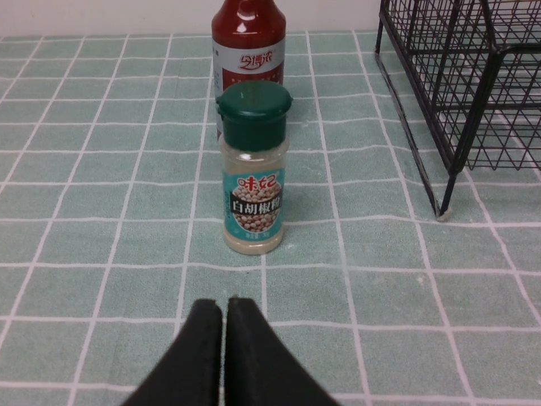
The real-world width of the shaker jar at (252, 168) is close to 3.3 centimetres.
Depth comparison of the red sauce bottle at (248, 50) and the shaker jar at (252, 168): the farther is the red sauce bottle.
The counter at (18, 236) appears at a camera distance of 33.9 centimetres.
